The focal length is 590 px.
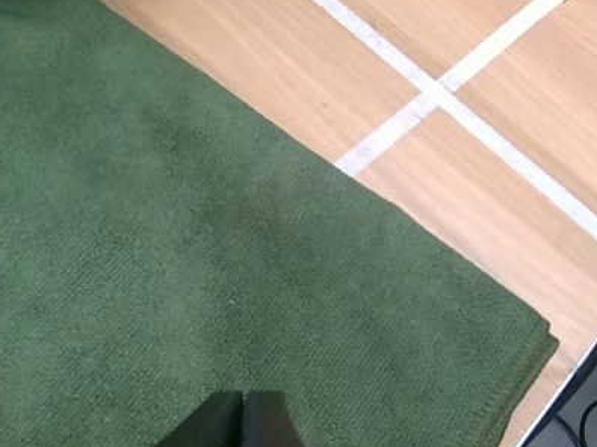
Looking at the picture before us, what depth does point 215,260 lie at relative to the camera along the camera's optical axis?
265 millimetres

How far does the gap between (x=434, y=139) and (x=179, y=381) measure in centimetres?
17.9

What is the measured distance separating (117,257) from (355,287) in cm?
10.7

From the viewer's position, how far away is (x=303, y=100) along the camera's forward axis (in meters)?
0.312

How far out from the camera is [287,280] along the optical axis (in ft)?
0.871

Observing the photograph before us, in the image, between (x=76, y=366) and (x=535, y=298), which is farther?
(x=535, y=298)

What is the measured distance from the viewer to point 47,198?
0.268m

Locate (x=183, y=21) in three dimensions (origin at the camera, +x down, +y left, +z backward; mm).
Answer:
(-108, 62, -325)

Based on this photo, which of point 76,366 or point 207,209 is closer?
point 76,366

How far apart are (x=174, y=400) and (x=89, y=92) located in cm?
15.8

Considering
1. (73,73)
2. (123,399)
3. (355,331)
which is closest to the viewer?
(123,399)

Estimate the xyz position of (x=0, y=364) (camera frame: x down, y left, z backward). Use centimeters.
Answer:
(5.7, 11.9, -23.3)

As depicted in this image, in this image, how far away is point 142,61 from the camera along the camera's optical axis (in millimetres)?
309

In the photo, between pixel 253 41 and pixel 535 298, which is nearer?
pixel 535 298

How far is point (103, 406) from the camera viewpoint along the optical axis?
9.07 inches

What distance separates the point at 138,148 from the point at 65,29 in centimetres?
8.2

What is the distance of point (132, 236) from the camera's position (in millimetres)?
265

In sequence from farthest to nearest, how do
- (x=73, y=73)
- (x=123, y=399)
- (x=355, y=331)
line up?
(x=73, y=73) > (x=355, y=331) > (x=123, y=399)

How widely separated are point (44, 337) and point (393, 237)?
16.1cm

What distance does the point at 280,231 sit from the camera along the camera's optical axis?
27.6 cm

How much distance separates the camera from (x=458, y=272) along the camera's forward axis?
27.8 centimetres

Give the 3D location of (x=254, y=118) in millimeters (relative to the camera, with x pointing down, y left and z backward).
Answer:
(-53, 22, -302)

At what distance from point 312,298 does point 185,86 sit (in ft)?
0.420
